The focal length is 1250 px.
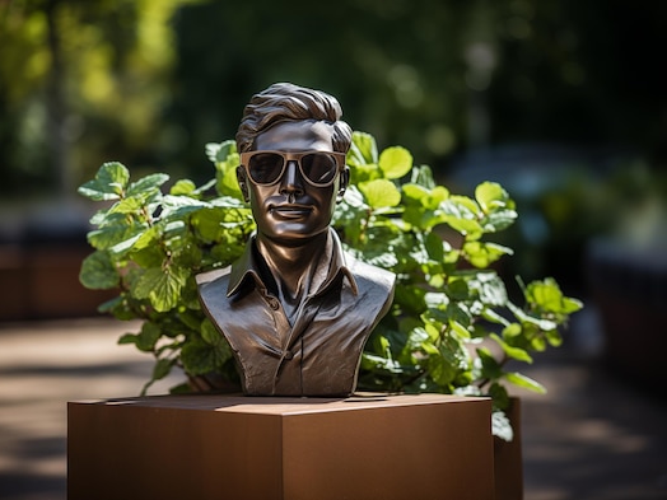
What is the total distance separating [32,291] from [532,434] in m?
10.8

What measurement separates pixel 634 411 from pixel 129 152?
36554mm

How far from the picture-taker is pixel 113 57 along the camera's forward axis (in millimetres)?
28724

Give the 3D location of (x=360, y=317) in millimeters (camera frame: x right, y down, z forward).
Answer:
(101, 248, 4601)

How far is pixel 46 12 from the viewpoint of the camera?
23.6 metres

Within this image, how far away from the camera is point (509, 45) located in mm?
32495

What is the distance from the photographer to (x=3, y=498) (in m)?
6.81

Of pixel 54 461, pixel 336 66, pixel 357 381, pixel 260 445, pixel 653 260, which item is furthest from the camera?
pixel 336 66

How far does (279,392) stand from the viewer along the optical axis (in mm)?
4637

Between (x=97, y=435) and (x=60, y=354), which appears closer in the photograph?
(x=97, y=435)

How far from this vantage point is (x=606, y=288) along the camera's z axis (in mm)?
12802

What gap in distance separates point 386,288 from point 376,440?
0.67 meters

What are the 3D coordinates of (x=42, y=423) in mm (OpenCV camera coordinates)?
(-2221, 1322, 9557)

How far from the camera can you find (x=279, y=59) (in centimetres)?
2944

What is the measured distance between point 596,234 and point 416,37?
11826 mm

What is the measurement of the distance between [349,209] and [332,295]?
2.31ft

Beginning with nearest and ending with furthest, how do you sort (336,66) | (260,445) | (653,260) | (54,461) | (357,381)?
(260,445) → (357,381) → (54,461) → (653,260) → (336,66)

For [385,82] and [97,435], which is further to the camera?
[385,82]

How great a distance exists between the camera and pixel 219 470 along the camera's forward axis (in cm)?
425

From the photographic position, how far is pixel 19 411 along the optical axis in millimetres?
10143

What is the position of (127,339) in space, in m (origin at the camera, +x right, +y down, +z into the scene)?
(-0.87, 0.38, 5.29)

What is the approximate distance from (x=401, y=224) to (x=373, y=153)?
359mm

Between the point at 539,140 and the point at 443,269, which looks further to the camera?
the point at 539,140
